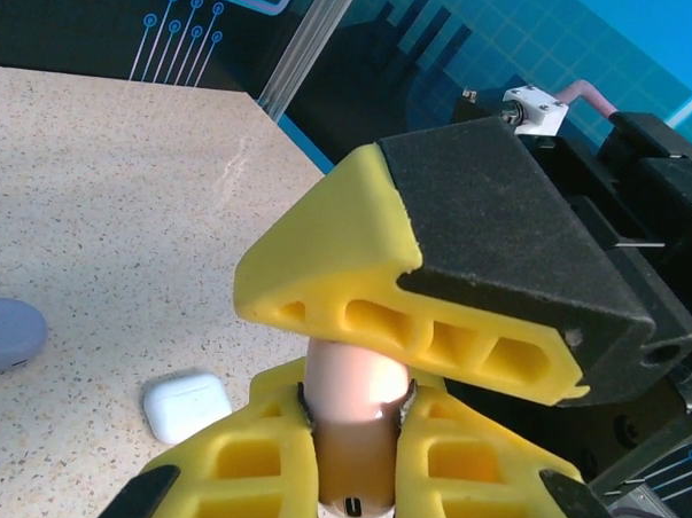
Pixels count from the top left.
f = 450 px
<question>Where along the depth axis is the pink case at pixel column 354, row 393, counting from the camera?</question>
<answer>77 mm</answer>
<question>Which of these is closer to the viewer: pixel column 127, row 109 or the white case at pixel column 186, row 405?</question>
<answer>the white case at pixel column 186, row 405</answer>
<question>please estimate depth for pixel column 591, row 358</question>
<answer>68 mm</answer>
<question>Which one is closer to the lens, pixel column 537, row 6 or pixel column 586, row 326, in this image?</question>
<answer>pixel column 586, row 326</answer>
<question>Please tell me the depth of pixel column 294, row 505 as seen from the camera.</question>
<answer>56 mm</answer>
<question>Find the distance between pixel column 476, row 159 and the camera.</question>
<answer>85 mm</answer>
